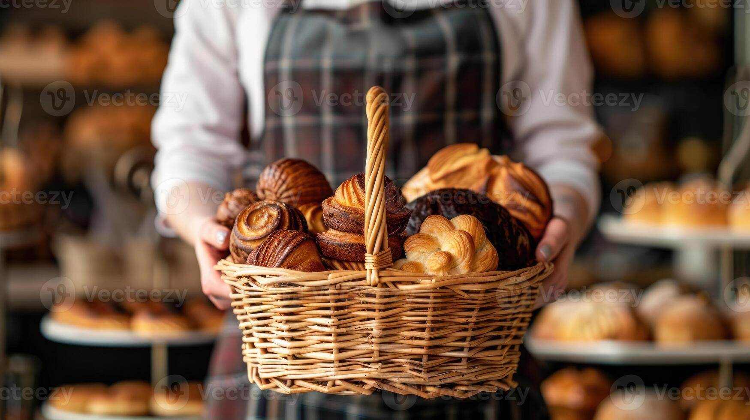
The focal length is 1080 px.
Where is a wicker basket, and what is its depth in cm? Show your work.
Position in the image: (380, 314)
Edges: (232, 305), (526, 321)
Size in pixels = sqrt((526 - 232)^2 + (321 - 305)^2) = 294 px
Real size ≈ 32.5 cm
Depth = focal length * real size / size in pixels = 1080 * 32.5 / 294 = 119.4 cm
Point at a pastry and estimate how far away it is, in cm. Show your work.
Position in the image: (489, 217)
Edges: (421, 196), (534, 249)
Size in pixels = sqrt((534 - 421)^2 + (249 - 196)^2) = 125 px
Real size ≈ 14.8 cm
Depth = focal length * real size / size in pixels = 1080 * 14.8 / 125 = 127.9 cm
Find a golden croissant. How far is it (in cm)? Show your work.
Position in the image: (448, 247)
Edges: (404, 250), (492, 246)
Size in pixels = sqrt((492 - 404)^2 + (250 - 246)^2) = 88 px
Real size ≈ 10.0 cm
Depth = focal length * real size / size in pixels = 1080 * 10.0 / 88 = 122.7 cm
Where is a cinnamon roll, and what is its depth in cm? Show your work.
Position in the image: (354, 207)
Edges: (322, 206), (410, 211)
Size in pixels = sqrt((410 - 322)^2 + (211 - 206)^2) = 88 px
Real size ≈ 9.9 cm
Depth = focal length * real size / size in pixels = 1080 * 9.9 / 88 = 121.5 cm
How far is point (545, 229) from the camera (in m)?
1.386
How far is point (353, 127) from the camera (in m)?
1.720
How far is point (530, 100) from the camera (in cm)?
175.3
